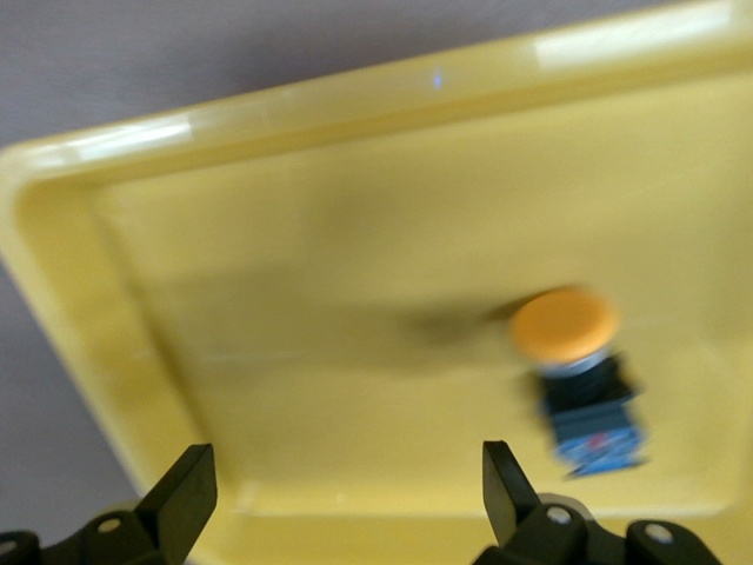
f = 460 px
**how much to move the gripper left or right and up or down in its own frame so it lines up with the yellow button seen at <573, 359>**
It's 8.5 centimeters right and 3.0 centimeters up.

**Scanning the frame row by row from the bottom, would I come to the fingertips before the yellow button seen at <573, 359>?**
Yes.

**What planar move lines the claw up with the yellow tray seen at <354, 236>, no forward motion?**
Adjust 0.1 centimeters right and 7.6 centimeters up.

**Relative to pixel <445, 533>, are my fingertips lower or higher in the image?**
In the image, the fingertips appear higher than pixel <445, 533>.

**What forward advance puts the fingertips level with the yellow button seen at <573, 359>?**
That'd be 1.3 centimeters.

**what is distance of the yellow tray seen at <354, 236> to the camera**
Approximately 19.4 centimeters.

